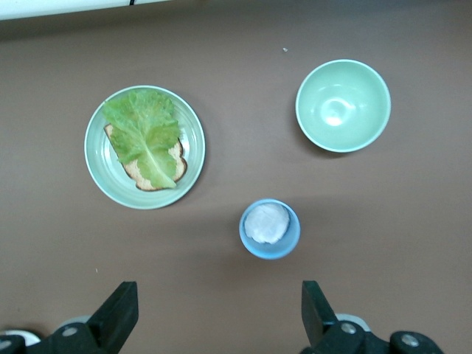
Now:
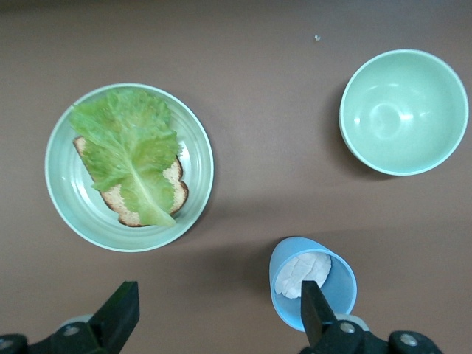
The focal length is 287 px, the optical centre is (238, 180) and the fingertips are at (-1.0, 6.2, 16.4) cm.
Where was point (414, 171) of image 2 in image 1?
[353, 148]
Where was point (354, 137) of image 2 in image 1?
[308, 124]
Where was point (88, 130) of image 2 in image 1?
[115, 119]
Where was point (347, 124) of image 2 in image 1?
[303, 115]
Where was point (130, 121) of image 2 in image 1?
[145, 113]
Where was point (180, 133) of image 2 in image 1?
[181, 122]
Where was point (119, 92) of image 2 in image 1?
[137, 92]
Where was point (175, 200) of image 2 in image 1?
[177, 171]
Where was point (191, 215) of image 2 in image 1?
[188, 183]
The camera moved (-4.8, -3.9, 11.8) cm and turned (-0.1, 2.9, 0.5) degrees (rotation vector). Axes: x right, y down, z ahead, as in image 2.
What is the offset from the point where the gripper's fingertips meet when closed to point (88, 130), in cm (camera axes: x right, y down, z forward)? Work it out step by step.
Same point in image 1: (115, 119)
Lens distortion: small
With the camera's turn undone = (115, 119) rotated by (0.1, -2.9, -0.5) degrees = (97, 118)
Parallax in y = 118 - 130 = -12 px
Pixels from centre = 118 - 180 = -62 px
Depth = (focal length * move down - pixels from centre * move ahead) / parallax = (287 * (-3.9) - (-62) * 11.8) / (-12) = (-1119.3 - (-731.6)) / (-12) = -387.7 / (-12) = 32.3 cm
Right of the camera ≈ -17.1 cm
Down from the camera ≈ -5.7 cm
From the fingertips = (right, down, depth) - fingertips = (-17.1, -5.7, 32.3) - (-1.0, 6.2, 16.4) = (-16.1, -11.9, 15.9) cm
Between the fingers? no
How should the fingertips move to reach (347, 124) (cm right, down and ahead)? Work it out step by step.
Same point in image 1: (303, 115)
Lens distortion: small
With the camera's turn undone = (303, 115) rotated by (0.1, -2.9, -0.5) degrees = (287, 115)
Parallax in x = 287 - 347 = -60 px
Pixels from centre = 287 - 238 = 49 px
Depth = (focal length * move right - pixels from centre * move ahead) / parallax = (287 * (-4.8) - 49 * 11.8) / (-60) = (-1377.6 - 578.2) / (-60) = -1955.8 / (-60) = 32.6 cm
Right of the camera ≈ 12.6 cm
Down from the camera ≈ -6.4 cm
From the fingertips = (right, down, depth) - fingertips = (12.6, -6.4, 32.6) - (-1.0, 6.2, 16.4) = (13.6, -12.6, 16.2) cm
Between the fingers? no
